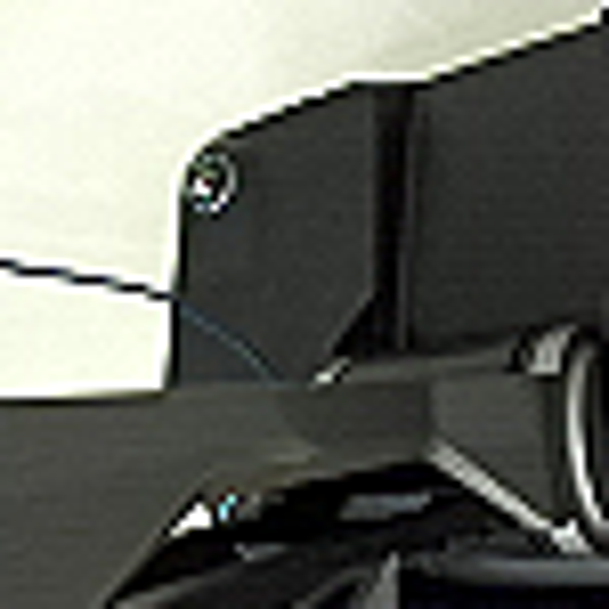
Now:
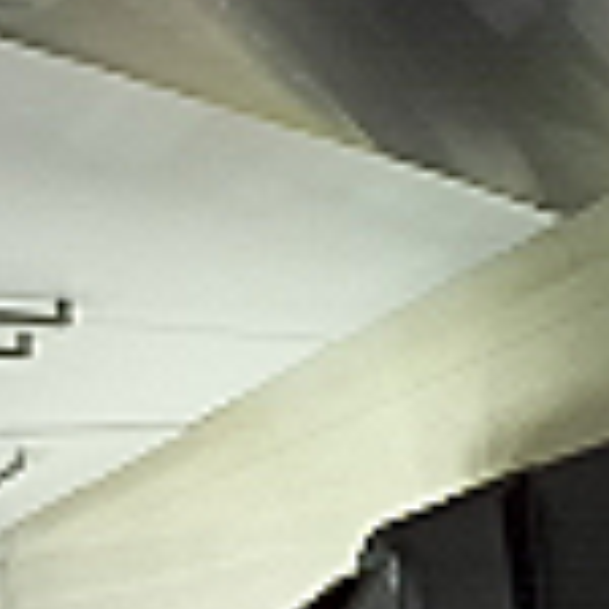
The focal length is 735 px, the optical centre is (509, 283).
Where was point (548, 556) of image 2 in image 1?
[426, 174]
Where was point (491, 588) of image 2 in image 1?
[350, 197]
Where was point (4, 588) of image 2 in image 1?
out of view
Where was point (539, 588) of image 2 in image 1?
[410, 208]
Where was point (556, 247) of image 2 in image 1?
out of view
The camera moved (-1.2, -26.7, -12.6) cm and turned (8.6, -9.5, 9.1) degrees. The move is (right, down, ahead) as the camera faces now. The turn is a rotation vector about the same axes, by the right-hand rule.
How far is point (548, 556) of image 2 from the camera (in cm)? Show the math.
In image 1: (426, 174)
Lens distortion: small
With the camera's turn undone = (426, 174) rotated by (-8.6, 9.5, -9.1) degrees = (541, 290)
Parallax in y = 290 - 556 = -266 px
Pixels from centre = 290 - 283 = 7 px
Depth = (focal length · move down - pixels from centre · move ahead) / parallax = (735 · (-26.7) - 7 · (-12.6)) / (-266) = (-19624.5 - (-88.2)) / (-266) = -19536.3 / (-266) = 73.4 cm
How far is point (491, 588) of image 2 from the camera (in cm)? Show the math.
In image 1: (350, 197)
Lens distortion: small
With the camera's turn undone = (350, 197) rotated by (-8.6, 9.5, -9.1) degrees = (472, 324)
Parallax in y = 324 - 588 = -264 px
Pixels from centre = 324 - 283 = 41 px
Depth = (focal length · move down - pixels from centre · move ahead) / parallax = (735 · (-26.7) - 41 · (-12.6)) / (-264) = (-19624.5 - (-516.6)) / (-264) = -19107.9 / (-264) = 72.4 cm
